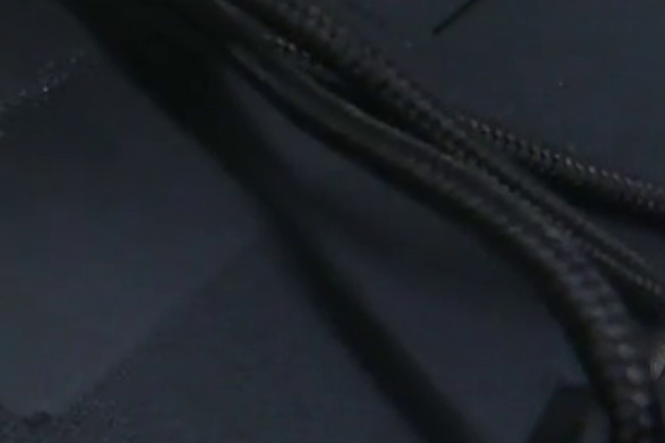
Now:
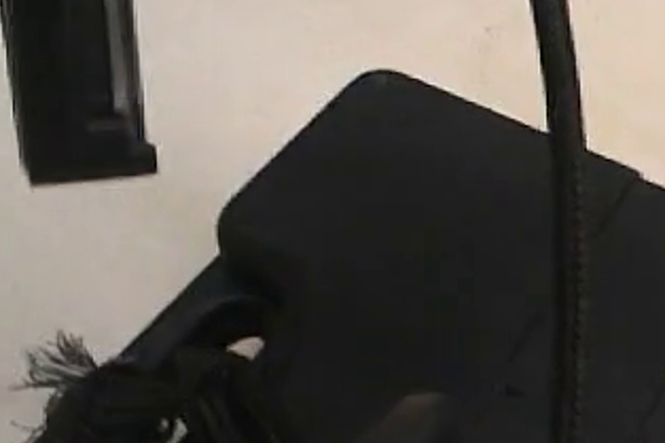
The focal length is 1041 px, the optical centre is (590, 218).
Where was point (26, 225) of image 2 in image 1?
out of view
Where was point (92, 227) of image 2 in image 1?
out of view
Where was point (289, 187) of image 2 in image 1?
out of view
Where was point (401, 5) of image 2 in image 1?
out of view
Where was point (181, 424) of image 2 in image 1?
out of view
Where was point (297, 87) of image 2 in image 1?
out of view
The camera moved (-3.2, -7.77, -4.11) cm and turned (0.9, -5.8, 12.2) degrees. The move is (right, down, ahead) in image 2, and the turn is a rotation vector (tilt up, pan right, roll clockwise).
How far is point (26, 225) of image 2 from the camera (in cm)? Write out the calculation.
Match in image 1: out of view, so can't triangulate
Estimated depth ≈ 36.8 cm
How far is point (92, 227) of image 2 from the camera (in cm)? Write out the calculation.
Match in image 1: out of view, so can't triangulate
Estimated depth ≈ 36.8 cm
